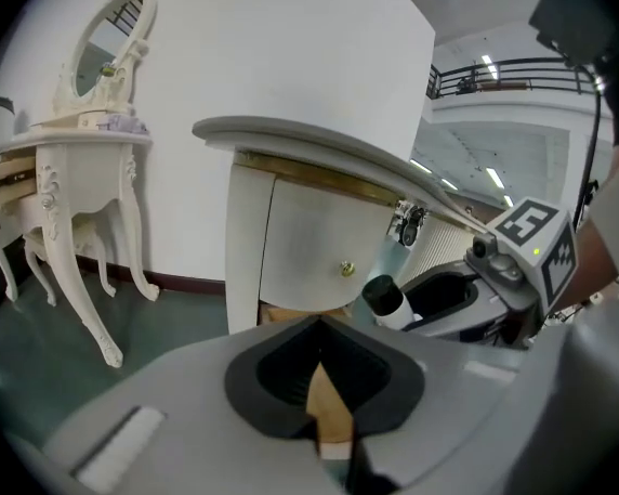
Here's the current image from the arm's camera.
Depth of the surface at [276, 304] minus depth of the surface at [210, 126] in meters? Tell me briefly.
Estimated 0.161 m.

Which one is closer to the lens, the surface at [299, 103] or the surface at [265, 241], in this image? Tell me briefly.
The surface at [265, 241], by the look of it.

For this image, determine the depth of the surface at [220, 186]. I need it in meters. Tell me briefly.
It's 0.617 m away.

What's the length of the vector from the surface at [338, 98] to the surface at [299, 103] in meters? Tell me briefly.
My estimate is 0.181 m.

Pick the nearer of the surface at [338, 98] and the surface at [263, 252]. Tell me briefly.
The surface at [263, 252] is nearer the lens.

